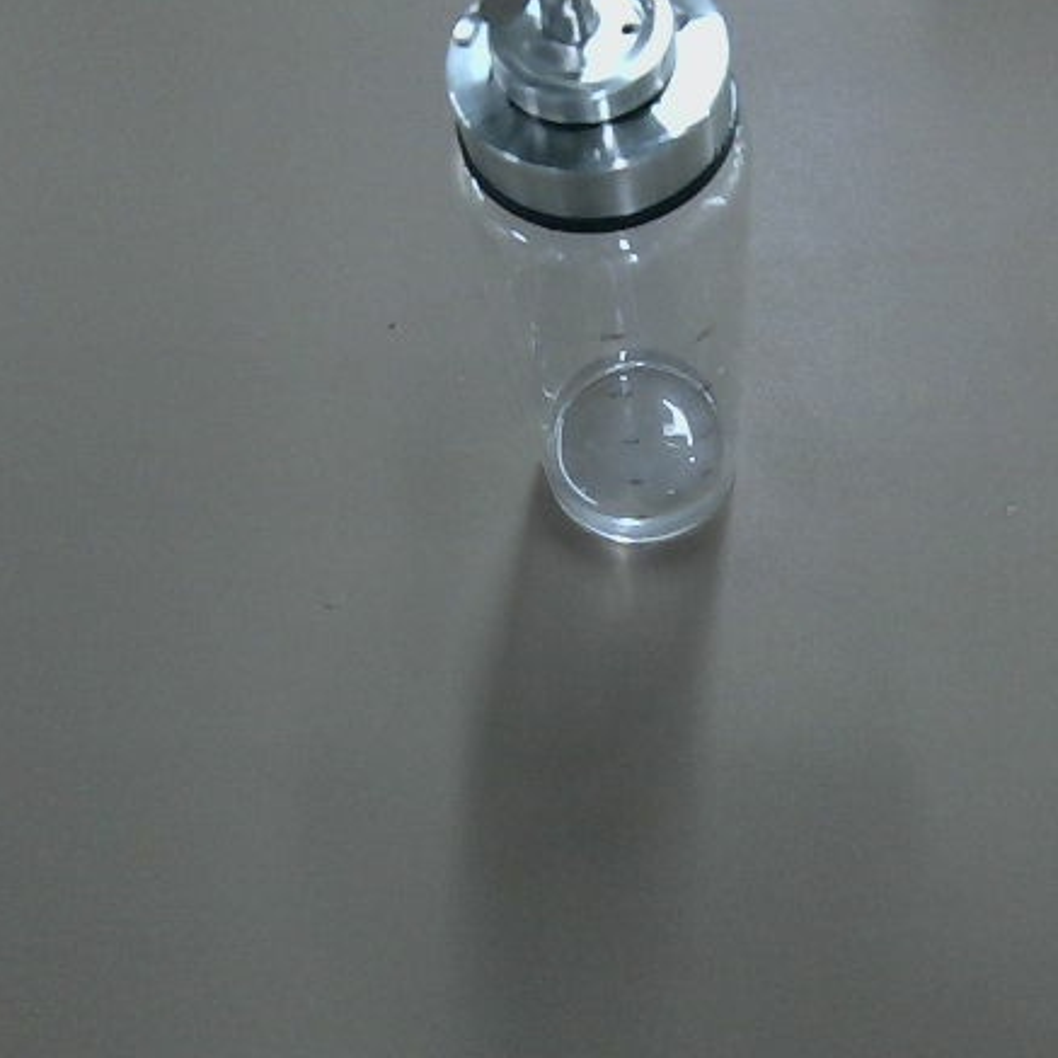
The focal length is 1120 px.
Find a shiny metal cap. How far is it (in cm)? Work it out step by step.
Pixel: (587, 66)
Opposite edges: (468, 13), (727, 149)
Size in pixels = √((727 - 468)² + (149 - 13)²) = 293 px
Real size ≈ 5.2 cm
Depth = focal length · real size / size in pixels = 1120 · 5.2 / 293 = 19.9 cm
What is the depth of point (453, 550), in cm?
33.7
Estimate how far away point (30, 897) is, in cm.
30.1
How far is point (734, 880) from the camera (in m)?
0.296
